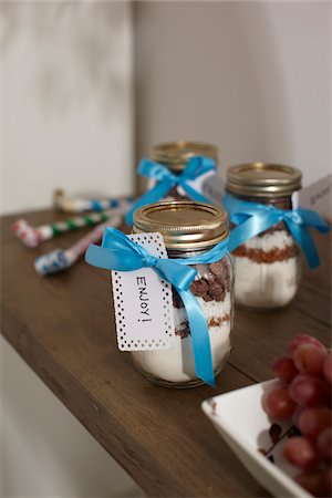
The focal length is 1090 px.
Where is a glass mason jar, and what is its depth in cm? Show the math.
Position in the image: (207, 288)
Edges: (189, 385), (192, 201)
Apparent size = sqrt((192 - 189)^2 + (385 - 201)^2) = 184 px
True size: about 13.4 cm
Distance from the camera = focal length * true size / apparent size = 1090 * 13.4 / 184 = 79.4 cm
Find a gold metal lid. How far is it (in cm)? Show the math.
Position in the image: (183, 224)
Edges: (134, 218), (227, 228)
Apparent size = sqrt((227 - 134)^2 + (228 - 218)^2) = 94 px
True size: about 6.7 cm
Distance from the camera = focal length * true size / apparent size = 1090 * 6.7 / 94 = 77.7 cm
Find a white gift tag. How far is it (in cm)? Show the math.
Position in the image: (143, 302)
Edges: (143, 350), (144, 234)
Apparent size = sqrt((144 - 143)^2 + (350 - 234)^2) = 116 px
True size: about 8.4 cm
Distance from the camera = focal length * true size / apparent size = 1090 * 8.4 / 116 = 78.9 cm
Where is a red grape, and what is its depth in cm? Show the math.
Position in the image: (301, 453)
Edges: (287, 441), (315, 465)
Apparent size = sqrt((315 - 287)^2 + (465 - 441)^2) = 37 px
True size: about 2.3 cm
Distance from the camera = focal length * true size / apparent size = 1090 * 2.3 / 37 = 67.8 cm
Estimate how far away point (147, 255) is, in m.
0.77
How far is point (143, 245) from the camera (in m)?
0.77
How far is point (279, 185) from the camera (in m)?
0.91
